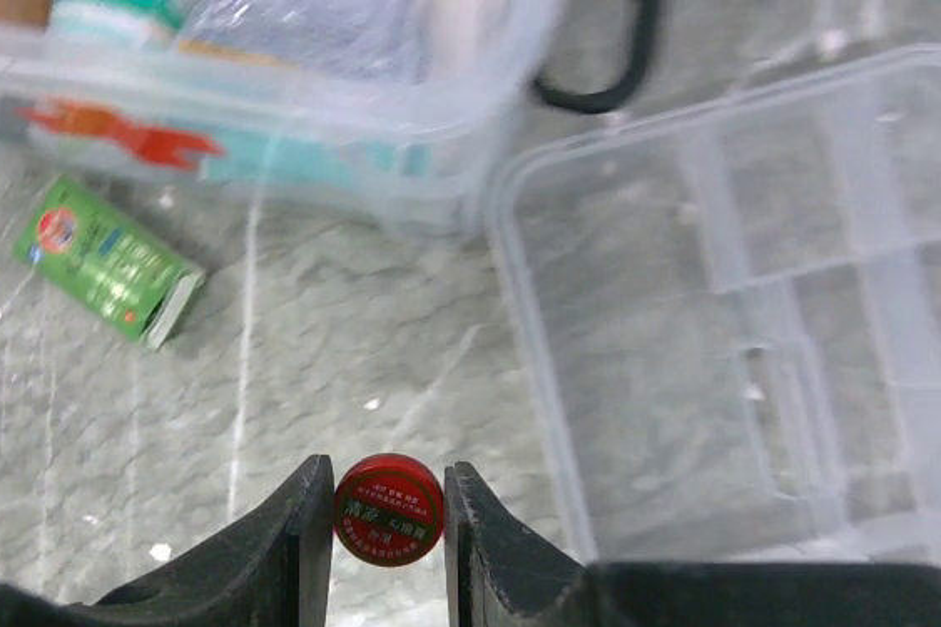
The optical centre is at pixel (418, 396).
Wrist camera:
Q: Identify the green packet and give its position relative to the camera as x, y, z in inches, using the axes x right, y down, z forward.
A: (-4.2, -1.8, 8.8)
